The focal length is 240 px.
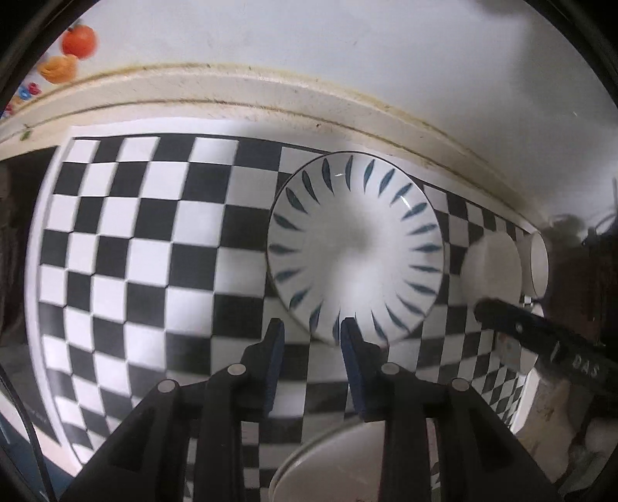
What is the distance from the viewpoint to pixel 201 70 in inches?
6.26

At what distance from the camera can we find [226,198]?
0.646 ft

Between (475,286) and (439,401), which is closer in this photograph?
(439,401)

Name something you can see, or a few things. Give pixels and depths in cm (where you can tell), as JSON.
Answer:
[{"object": "checkered mat", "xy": [134, 251], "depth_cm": 17.2}, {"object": "white dish", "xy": [332, 463]}, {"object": "cream ledge", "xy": [270, 93], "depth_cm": 19.8}]

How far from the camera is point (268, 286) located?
20.1cm

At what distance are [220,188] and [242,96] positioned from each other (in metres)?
0.108

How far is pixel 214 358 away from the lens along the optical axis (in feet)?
0.603

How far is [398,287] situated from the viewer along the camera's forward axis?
0.229 meters

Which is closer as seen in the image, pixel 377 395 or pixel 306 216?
pixel 377 395

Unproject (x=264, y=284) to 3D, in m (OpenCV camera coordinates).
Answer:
(-0.040, 0.021, 0.201)

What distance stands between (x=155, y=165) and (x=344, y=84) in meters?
0.208

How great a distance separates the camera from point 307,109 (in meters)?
0.219

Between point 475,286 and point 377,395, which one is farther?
point 475,286

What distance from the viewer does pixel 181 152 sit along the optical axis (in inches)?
7.35

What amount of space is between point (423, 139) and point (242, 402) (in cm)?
30.8

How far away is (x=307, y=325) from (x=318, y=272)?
1.89 inches

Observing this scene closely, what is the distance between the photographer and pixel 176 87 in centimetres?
17.0

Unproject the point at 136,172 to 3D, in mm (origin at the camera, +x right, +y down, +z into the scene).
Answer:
(-171, -87, 174)
